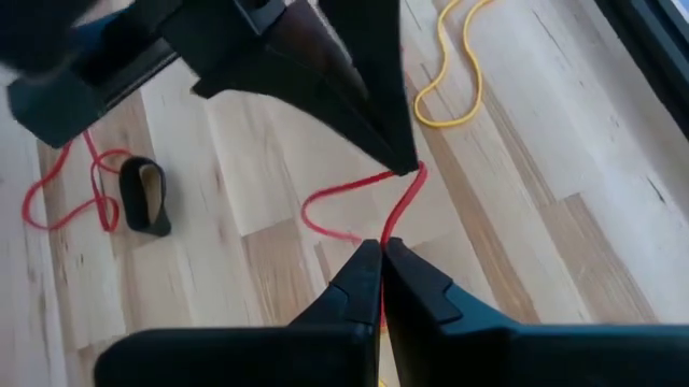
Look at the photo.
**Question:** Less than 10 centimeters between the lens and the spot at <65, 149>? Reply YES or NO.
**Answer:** NO.

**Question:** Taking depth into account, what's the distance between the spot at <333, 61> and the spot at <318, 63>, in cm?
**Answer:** Estimated: 1.1 centimeters.

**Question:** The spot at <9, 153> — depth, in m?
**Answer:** That's 0.261 meters.

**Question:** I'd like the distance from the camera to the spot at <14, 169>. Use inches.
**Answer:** The depth is 10.1 inches.

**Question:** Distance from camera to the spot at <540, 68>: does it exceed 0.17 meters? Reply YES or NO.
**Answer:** YES.

